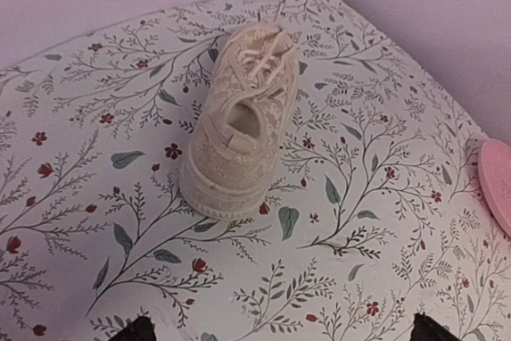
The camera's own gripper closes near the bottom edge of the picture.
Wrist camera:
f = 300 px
Operator: gap between jaw tips and the shoe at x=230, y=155 in inches?
Robot: 5.2 inches.
